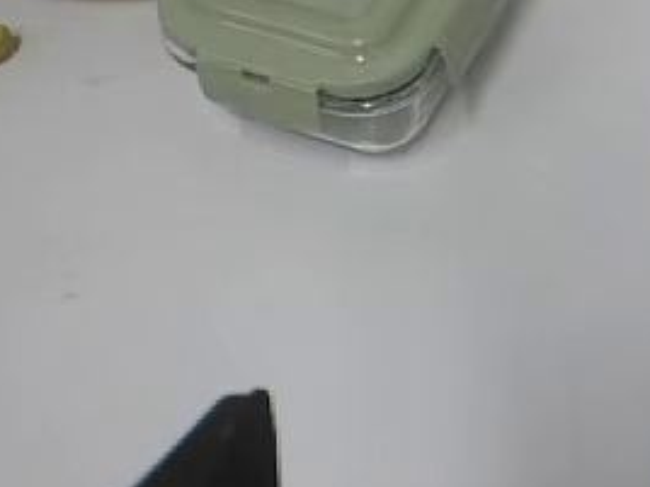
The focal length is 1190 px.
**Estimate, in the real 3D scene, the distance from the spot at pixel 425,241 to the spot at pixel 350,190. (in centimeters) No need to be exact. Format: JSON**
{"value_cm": 4}

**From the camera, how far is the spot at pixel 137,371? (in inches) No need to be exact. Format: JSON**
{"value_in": 16}

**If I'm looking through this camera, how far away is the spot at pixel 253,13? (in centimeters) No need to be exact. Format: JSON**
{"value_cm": 40}

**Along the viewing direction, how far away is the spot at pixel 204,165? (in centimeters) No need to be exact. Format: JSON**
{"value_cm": 45}

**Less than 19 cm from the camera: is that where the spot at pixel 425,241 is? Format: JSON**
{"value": false}

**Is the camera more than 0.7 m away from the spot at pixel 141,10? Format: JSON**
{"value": false}

